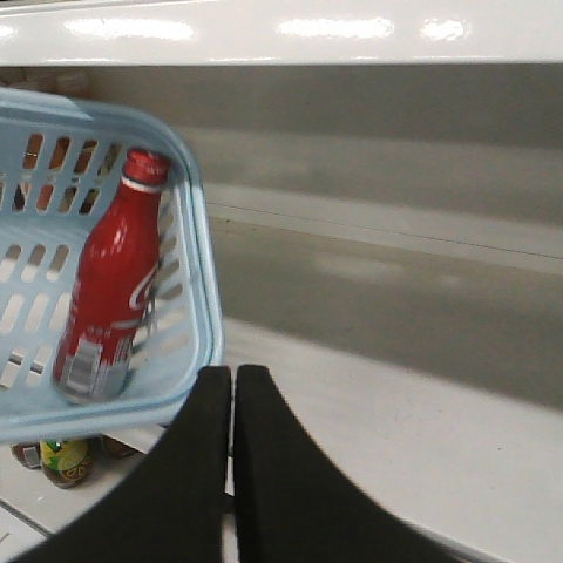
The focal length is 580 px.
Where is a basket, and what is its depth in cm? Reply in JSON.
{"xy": [202, 275], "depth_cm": 32.0}
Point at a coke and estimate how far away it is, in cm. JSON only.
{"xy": [109, 287], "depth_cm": 38.8}
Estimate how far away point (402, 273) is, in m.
0.617
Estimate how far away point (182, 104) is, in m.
0.765
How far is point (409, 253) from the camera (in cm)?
65.2
